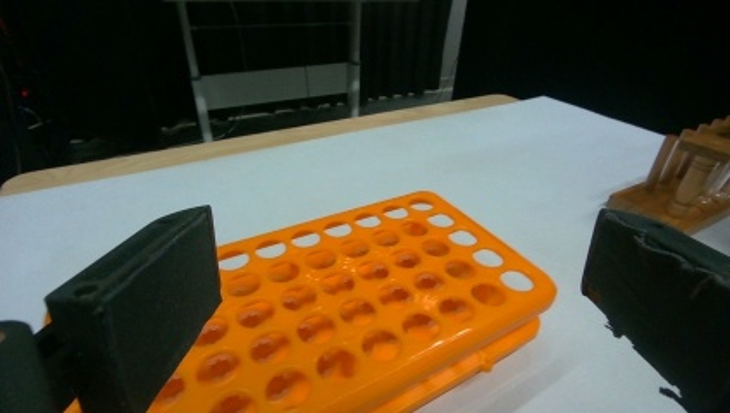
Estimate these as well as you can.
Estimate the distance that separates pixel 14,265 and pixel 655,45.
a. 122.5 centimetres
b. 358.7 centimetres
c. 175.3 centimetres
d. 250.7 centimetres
a
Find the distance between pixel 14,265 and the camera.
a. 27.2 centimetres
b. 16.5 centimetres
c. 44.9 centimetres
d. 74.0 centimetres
a
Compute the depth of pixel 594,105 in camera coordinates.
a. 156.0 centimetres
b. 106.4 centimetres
b
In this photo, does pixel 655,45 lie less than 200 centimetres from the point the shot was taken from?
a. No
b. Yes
b
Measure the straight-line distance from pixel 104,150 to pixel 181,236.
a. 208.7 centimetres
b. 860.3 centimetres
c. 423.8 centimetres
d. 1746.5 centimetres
a
